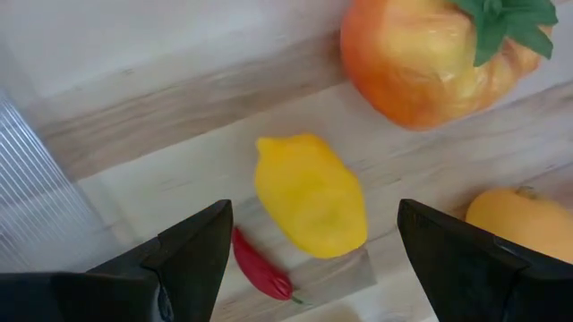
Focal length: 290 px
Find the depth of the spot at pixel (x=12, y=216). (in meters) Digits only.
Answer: 0.154
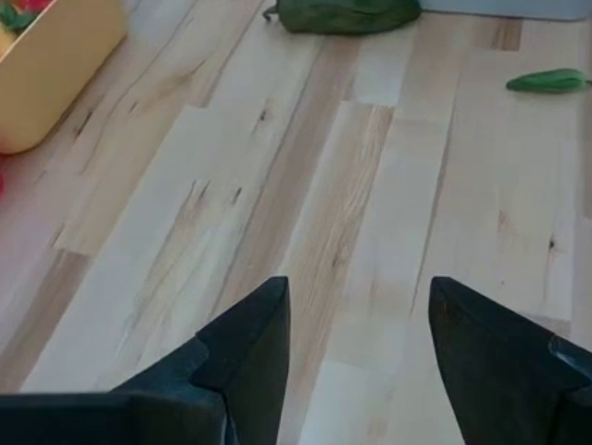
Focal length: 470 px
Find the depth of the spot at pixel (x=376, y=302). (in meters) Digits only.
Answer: 0.284
